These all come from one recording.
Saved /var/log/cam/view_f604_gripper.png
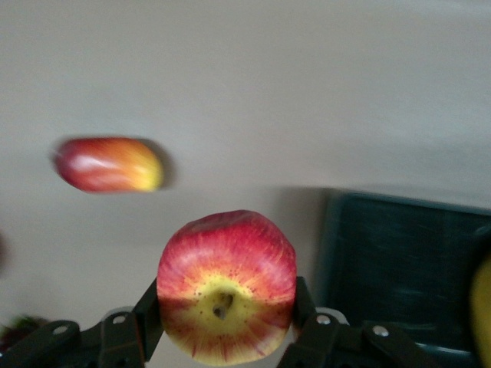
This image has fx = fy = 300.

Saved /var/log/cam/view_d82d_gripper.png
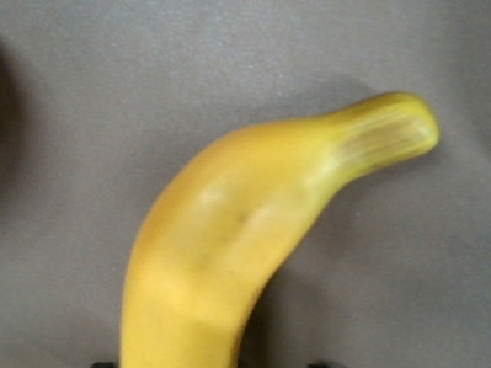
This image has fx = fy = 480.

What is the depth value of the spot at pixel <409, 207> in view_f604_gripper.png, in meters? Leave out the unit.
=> 0.329
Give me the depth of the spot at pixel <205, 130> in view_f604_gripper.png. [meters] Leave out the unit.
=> 0.345
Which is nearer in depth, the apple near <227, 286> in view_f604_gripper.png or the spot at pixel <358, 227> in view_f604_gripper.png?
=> apple near <227, 286> in view_f604_gripper.png
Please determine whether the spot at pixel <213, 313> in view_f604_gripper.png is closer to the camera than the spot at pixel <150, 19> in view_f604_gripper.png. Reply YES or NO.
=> YES
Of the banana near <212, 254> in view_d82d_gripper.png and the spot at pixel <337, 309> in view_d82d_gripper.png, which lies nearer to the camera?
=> banana near <212, 254> in view_d82d_gripper.png
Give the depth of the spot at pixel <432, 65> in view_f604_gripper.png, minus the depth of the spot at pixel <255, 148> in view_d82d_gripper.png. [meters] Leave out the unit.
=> 0.187
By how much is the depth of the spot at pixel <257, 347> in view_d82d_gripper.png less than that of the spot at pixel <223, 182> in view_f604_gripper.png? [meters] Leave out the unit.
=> 0.197
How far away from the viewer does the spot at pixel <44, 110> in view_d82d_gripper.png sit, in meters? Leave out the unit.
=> 0.156
